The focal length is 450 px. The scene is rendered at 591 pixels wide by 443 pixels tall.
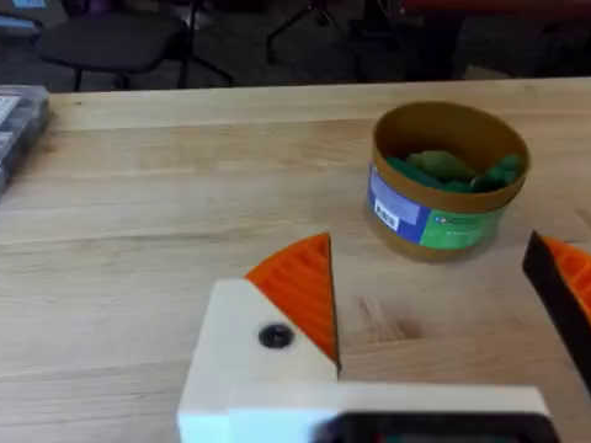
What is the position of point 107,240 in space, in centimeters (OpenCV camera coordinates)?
(-16.4, 1.7, 40.5)

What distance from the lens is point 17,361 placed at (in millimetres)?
372

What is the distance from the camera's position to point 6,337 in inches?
14.97

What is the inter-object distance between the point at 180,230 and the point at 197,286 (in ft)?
0.170

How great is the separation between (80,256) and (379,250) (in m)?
0.267

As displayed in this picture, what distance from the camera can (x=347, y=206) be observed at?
1.389ft

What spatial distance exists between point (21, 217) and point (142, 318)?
0.142 metres

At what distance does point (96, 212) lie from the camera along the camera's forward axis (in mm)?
413

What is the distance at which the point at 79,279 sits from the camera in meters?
0.398

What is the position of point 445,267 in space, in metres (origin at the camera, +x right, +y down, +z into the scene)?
(0.142, 0.044, 0.417)

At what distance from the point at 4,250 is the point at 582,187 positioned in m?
0.550

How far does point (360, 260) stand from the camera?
0.420m

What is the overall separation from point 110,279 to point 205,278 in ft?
0.262

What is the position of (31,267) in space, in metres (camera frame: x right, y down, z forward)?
(-0.225, 0.040, 0.398)

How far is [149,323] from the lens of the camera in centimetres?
39.0

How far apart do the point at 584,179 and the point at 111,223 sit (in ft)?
1.529

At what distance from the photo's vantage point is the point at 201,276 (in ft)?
1.329

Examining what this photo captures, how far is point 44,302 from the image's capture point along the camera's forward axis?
0.392m
